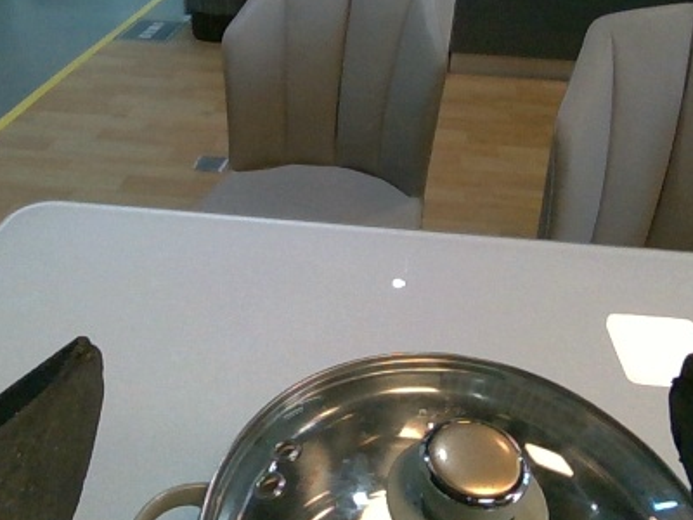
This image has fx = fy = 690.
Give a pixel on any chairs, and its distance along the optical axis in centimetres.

<331, 77>, 156 centimetres

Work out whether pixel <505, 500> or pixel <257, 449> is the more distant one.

pixel <257, 449>

